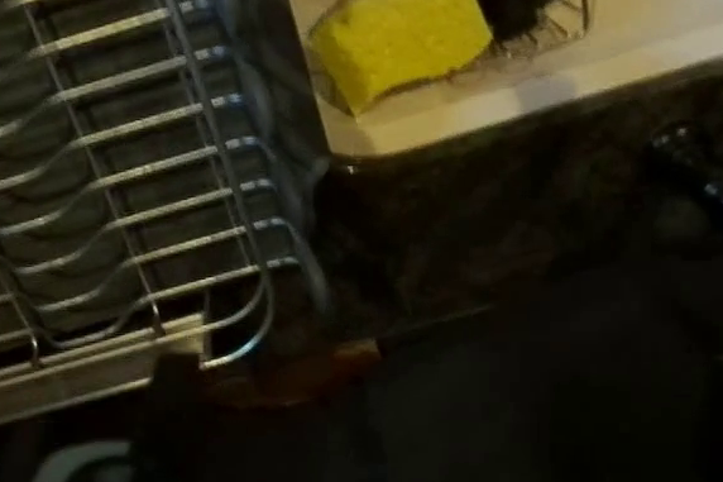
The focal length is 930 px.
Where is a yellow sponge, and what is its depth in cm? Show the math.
Position in the image: (393, 39)
Edges: (324, 67), (476, 3)
Size in pixels = √((476 − 324)² + (67 − 3)²) = 165 px
Physical size ≈ 11.8 cm
Depth = focal length × physical size ÷ size in pixels = 930 × 11.8 ÷ 165 = 66.5 cm
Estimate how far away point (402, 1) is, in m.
0.666
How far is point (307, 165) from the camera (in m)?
0.565
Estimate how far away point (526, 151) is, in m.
0.669
